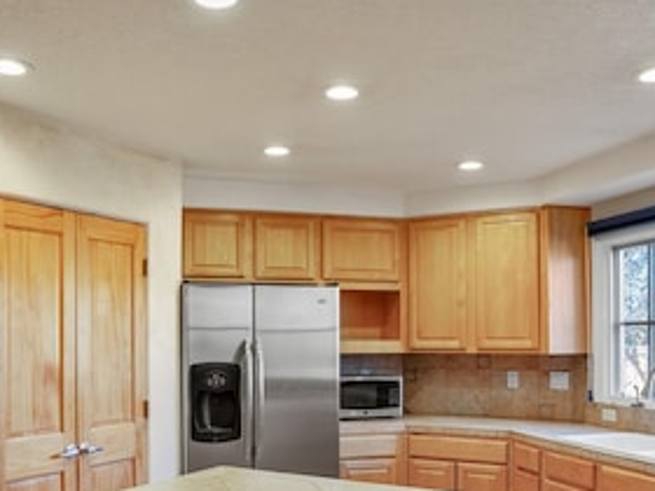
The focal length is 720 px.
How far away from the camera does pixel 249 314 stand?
409cm

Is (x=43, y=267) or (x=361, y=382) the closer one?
(x=43, y=267)

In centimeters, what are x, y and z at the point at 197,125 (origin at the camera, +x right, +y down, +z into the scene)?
(-60, -53, 340)

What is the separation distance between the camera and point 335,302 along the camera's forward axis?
4369 mm

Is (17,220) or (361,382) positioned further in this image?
(361,382)

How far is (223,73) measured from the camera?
2782 millimetres

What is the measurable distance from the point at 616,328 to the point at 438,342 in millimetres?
1069

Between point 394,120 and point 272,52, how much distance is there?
94 cm

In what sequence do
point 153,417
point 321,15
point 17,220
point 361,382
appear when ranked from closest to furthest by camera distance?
point 321,15
point 17,220
point 153,417
point 361,382

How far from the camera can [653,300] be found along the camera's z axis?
13.6ft

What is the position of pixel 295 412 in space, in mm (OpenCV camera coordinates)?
(-189, 991, 4118)

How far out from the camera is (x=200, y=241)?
14.2 feet

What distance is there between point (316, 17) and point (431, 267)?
268 cm

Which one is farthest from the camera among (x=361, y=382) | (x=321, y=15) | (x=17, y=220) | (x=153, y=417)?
(x=361, y=382)

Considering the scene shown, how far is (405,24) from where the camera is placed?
240 centimetres

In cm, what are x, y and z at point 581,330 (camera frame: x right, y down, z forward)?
(155, 54, 444)

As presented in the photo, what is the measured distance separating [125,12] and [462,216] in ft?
9.55

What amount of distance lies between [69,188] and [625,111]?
2.51m

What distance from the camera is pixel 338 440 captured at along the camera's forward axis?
418cm

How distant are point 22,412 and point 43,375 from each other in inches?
7.6

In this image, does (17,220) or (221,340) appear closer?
(17,220)

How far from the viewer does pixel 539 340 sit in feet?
14.3

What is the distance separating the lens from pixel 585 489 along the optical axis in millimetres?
3394
